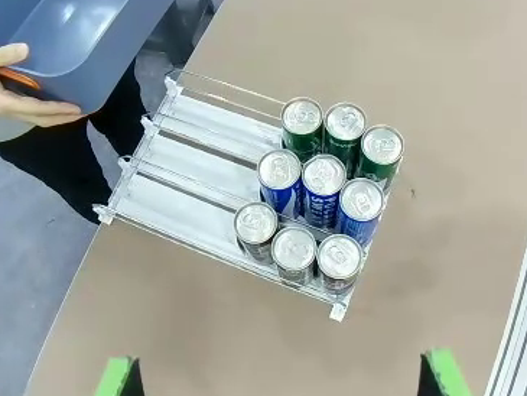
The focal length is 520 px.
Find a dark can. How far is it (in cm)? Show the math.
Pixel: (324, 172)
Opposite edges: (303, 188), (338, 193)
Size in the image = √((338 - 303)² + (193 - 188)²) = 35 px
Physical size ≈ 3.9 cm
Depth = focal length × physical size / size in the image = 520 × 3.9 / 35 = 57.9 cm
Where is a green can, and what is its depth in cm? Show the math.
Pixel: (301, 117)
Opposite edges: (283, 130), (322, 130)
Size in the image = 322 - 283 = 39 px
Physical size ≈ 4.7 cm
Depth = focal length × physical size / size in the image = 520 × 4.7 / 39 = 62.7 cm
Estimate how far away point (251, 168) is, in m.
0.756
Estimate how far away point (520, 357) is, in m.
0.772
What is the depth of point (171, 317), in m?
0.691
